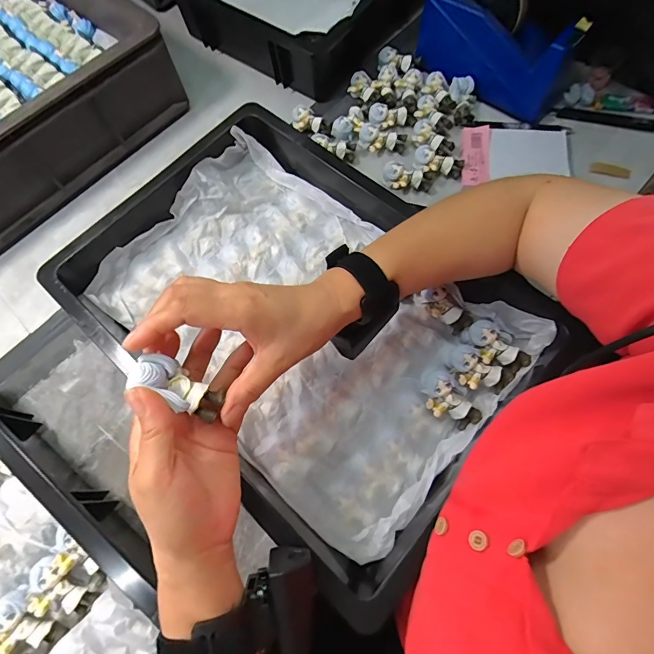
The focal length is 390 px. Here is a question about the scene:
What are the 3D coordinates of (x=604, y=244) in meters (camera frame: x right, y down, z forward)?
(0.175, -0.052, 0.248)

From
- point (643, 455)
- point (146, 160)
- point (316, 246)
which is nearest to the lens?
point (643, 455)

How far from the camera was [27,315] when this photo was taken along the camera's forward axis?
1.503ft

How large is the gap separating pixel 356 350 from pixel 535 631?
0.211m

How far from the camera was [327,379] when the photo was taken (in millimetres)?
391

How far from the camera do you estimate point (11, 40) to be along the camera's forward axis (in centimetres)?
53.0

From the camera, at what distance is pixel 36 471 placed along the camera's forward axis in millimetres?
313

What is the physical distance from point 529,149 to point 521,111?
1.93 inches

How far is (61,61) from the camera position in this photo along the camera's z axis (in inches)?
20.47

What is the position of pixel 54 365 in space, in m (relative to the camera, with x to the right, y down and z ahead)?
(-0.304, 0.043, 0.438)

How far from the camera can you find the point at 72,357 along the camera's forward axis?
44.1 cm

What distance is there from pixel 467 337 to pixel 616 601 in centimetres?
23.9

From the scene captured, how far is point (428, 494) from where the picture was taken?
1.132ft

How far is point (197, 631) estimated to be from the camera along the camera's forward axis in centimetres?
22.0

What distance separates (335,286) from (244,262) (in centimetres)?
18.2

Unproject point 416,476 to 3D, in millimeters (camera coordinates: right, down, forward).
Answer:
(82, 137, 360)

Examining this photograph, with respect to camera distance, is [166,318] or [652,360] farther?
[166,318]

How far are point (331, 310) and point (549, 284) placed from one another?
0.174m

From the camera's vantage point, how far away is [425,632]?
9.27 inches

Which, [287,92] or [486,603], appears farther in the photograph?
[287,92]

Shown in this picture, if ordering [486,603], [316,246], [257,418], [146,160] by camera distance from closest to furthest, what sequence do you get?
[486,603] → [257,418] → [316,246] → [146,160]

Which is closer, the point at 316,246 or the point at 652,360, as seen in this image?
the point at 652,360

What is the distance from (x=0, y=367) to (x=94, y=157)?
0.277m
